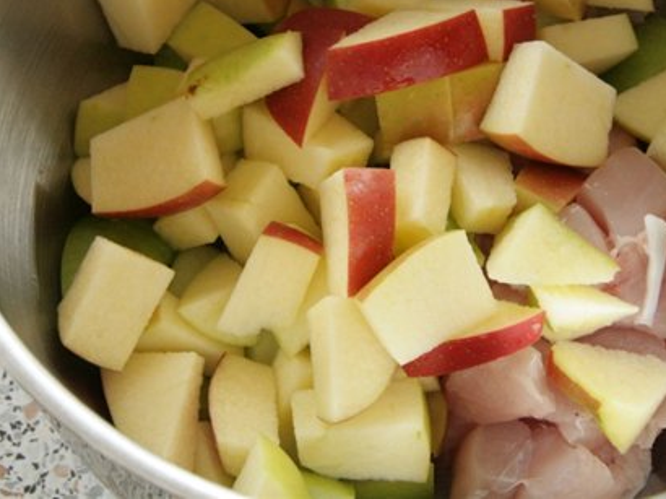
Question: Are the camera and the yellow apple chunk at <428, 296> less than 110 centimetres apart? True or false?
Answer: true

Question: depth from camera for the apple cube with red skin at <403, 52>
I need it in cm.
Answer: 46.6

Question: Distance of the spot at <171, 60> from the lens in cm?
Answer: 49.5

Question: Camera-to-spot at <151, 148> range in cm?
Answer: 46.5

Question: Work out how far the spot at <306, 282> is from the camera's viewpoint. I need it in cm.
Answer: 45.9

Question: Please tell me the depth of the spot at <151, 200> as seen from the camera. I need it in cm.
Answer: 46.3

